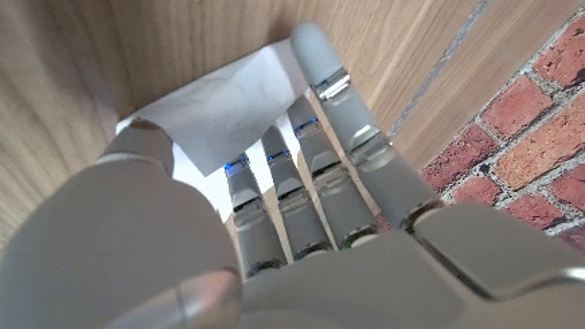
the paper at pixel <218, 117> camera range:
0.133 meters.
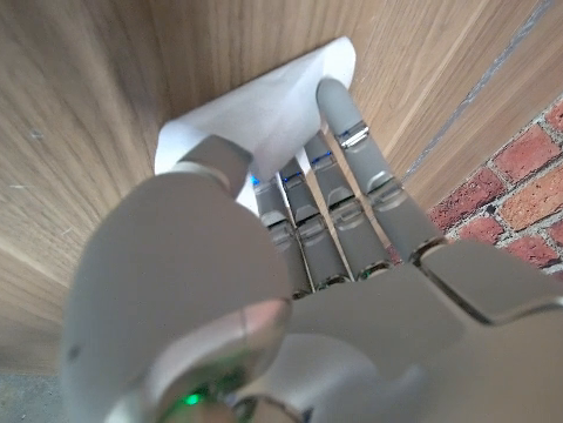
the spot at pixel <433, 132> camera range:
0.270 meters.
